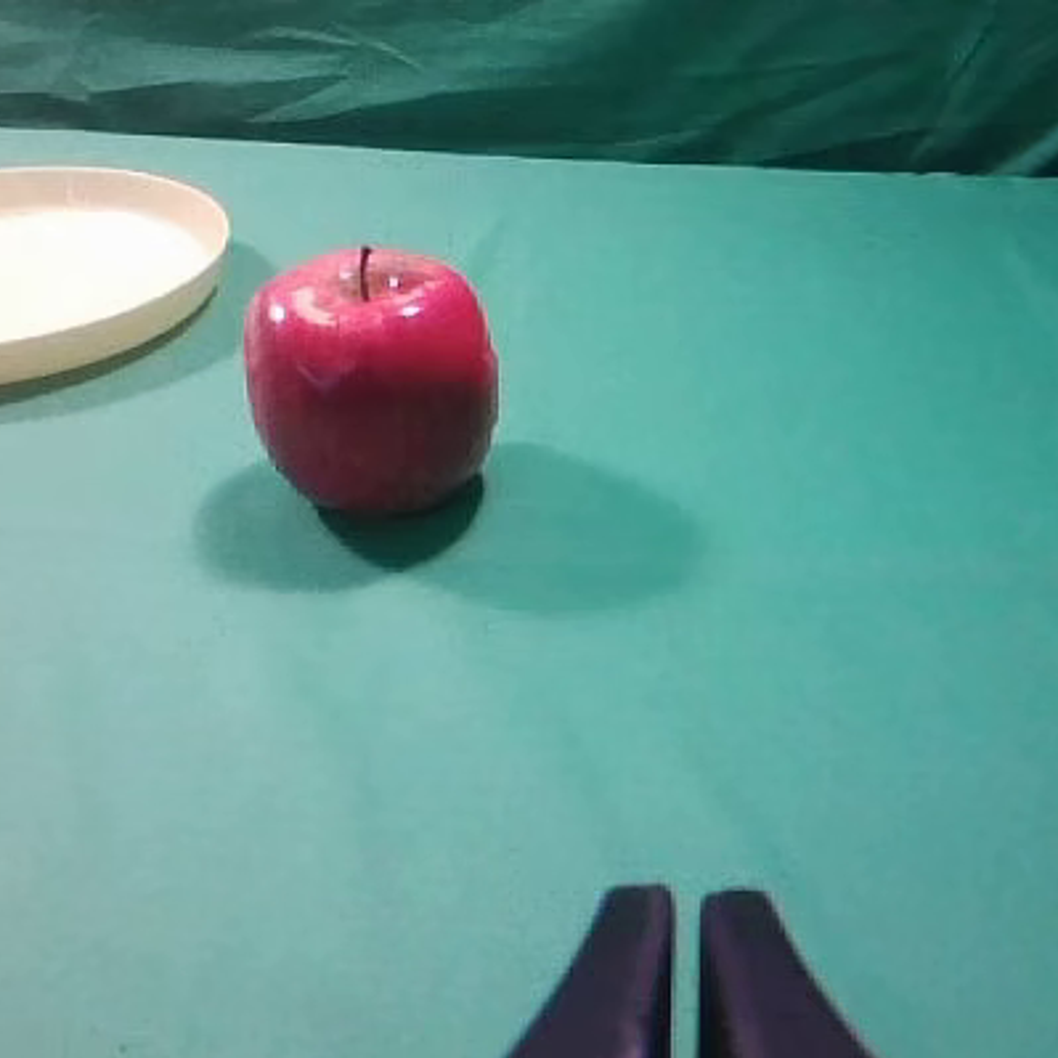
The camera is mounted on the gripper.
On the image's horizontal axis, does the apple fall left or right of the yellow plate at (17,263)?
right
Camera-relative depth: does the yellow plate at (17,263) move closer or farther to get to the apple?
closer
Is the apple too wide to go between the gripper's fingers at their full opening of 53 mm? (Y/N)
Y
